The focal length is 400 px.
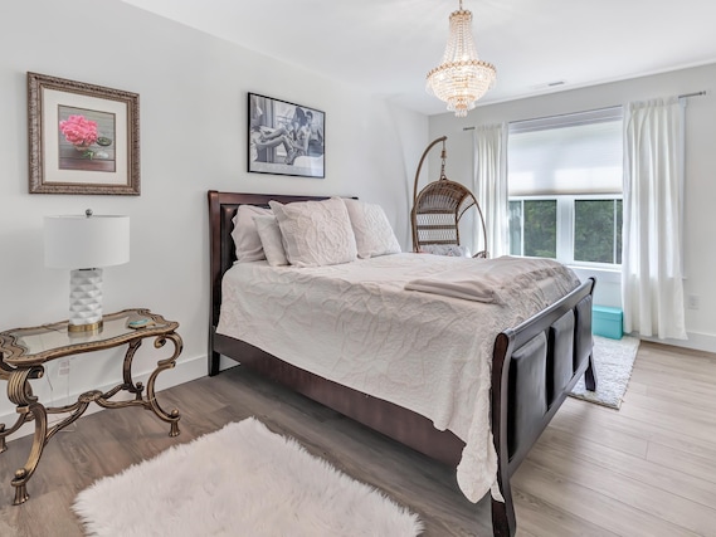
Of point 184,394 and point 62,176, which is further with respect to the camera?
point 184,394

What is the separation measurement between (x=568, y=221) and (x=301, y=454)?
3.57 meters

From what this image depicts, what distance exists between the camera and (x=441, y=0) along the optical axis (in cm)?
230

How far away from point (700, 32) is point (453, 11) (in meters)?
1.79

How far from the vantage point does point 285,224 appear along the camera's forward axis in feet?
8.83

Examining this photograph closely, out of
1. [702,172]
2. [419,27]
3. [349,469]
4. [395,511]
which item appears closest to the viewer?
[395,511]

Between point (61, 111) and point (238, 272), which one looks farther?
point (238, 272)

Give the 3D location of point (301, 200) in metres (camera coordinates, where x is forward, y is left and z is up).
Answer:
(3.48, 0.49, 0.59)

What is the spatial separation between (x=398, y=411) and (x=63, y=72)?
8.18 feet

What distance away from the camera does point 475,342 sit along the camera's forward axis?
4.85 ft

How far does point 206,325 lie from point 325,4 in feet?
7.41

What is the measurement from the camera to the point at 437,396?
1579 millimetres

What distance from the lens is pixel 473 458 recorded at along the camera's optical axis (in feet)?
4.56

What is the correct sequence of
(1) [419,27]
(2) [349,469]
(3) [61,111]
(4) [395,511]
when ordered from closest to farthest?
(4) [395,511]
(2) [349,469]
(3) [61,111]
(1) [419,27]

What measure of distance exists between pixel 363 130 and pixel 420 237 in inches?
52.6

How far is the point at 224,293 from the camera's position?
2829mm

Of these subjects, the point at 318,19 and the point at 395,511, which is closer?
the point at 395,511

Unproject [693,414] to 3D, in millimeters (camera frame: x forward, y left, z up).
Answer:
(2273, -1971, -856)

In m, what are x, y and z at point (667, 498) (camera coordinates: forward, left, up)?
(1.60, -1.27, -0.95)

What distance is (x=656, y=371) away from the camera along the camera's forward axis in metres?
2.94

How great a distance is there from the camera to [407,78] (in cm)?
369

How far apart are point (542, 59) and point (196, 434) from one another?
143 inches

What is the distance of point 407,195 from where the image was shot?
4.80 m
